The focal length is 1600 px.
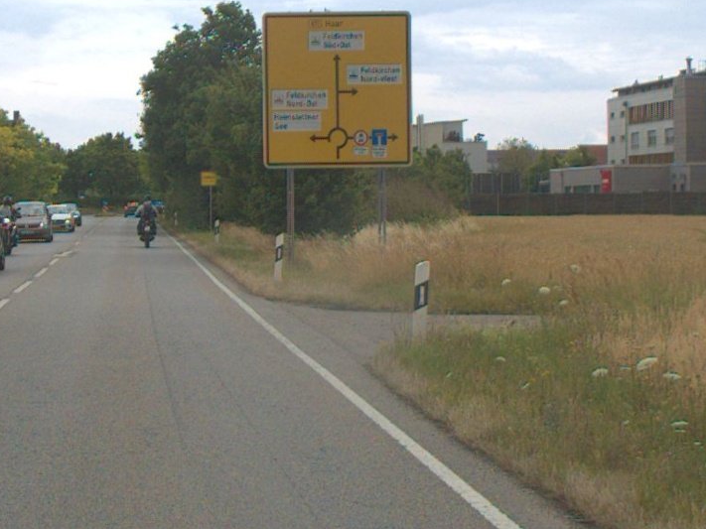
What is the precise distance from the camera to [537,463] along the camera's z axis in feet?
30.9

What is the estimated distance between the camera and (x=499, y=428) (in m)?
10.5

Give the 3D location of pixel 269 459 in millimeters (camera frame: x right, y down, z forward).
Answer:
(-501, 1106, 9642)

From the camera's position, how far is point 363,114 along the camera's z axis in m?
38.1

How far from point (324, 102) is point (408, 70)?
2111 mm

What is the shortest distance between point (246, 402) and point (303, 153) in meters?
25.8

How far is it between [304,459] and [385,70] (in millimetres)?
28878

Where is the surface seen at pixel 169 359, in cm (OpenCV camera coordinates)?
(-178, 88, 1552)

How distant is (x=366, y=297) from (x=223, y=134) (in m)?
24.2

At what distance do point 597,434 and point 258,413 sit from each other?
2.90m

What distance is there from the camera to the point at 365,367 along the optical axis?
15.2 metres

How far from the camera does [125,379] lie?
13.7 meters

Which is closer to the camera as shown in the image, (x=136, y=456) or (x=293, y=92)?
(x=136, y=456)

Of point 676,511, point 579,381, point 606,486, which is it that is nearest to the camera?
point 676,511

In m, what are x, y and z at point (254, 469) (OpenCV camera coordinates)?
(-0.57, 1.12, 9.24)

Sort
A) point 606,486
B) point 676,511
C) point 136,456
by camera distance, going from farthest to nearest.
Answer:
point 136,456, point 606,486, point 676,511

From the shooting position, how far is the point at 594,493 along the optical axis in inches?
329

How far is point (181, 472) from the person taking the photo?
8.97m

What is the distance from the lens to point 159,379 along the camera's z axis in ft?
45.0

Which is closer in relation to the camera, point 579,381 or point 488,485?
point 488,485

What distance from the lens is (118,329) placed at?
754 inches

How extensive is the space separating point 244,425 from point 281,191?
32.1 metres

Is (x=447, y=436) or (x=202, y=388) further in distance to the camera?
(x=202, y=388)
